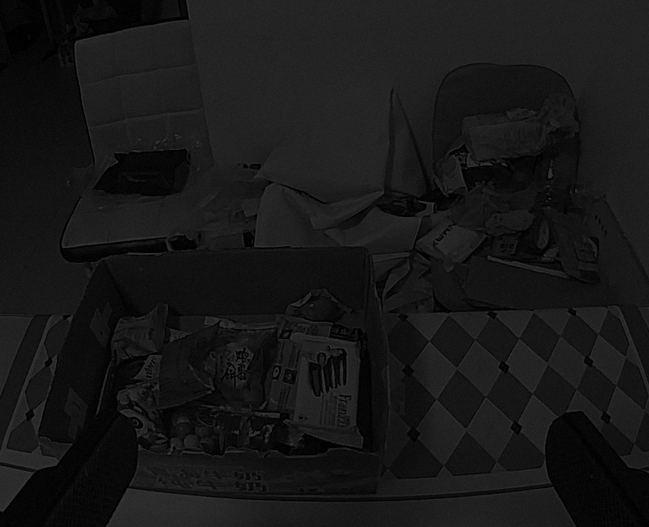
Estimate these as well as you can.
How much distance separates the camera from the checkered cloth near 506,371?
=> 60.2 centimeters
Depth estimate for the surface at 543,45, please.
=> 108.5 centimeters
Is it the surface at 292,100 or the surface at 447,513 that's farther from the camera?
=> the surface at 292,100
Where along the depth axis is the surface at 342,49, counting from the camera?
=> 111.8 centimeters
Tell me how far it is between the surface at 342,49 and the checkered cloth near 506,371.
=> 84.2 centimeters
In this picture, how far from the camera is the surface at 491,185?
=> 113.6 centimeters
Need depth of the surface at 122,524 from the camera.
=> 46.8 centimeters
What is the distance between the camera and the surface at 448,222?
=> 116.1 centimeters
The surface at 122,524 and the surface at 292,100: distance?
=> 101.7 centimeters
